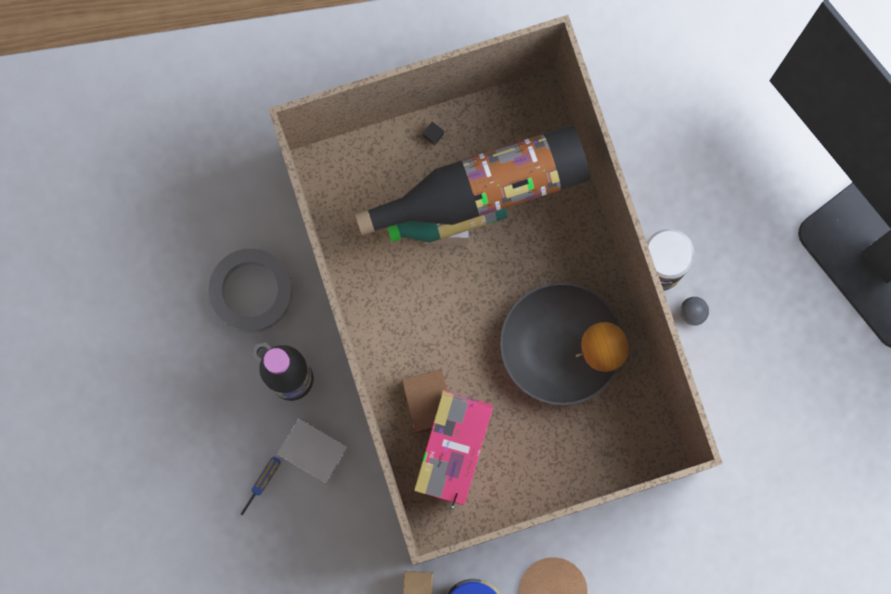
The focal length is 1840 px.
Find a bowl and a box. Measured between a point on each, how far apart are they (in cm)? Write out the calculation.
Bowl: pixel (555, 342), depth: about 249.5 cm
Box: pixel (453, 447), depth: about 237.4 cm
Offset in the image plane: about 19.2 cm
Depth offset = 249.5 - 237.4 = 12.1 cm
Total distance = sqrt(offset in the image plane^2 + depth offset^2) = sqrt(19.2^2 + 12.1^2) = 22.7 cm
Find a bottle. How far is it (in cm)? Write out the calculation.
Pixel: (286, 372)
Edges: (270, 389), (302, 356)
Size in the image = sqrt((302 - 270)^2 + (389 - 356)^2) = 46 px
Actual size: about 5.8 cm
Depth = focal length * actual size / size in the image = 1840 * 5.8 / 46 = 232.0 cm
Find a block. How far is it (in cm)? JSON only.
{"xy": [433, 133], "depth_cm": 251.9}
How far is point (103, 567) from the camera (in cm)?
245.9
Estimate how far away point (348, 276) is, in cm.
251.2
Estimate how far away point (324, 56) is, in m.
2.559
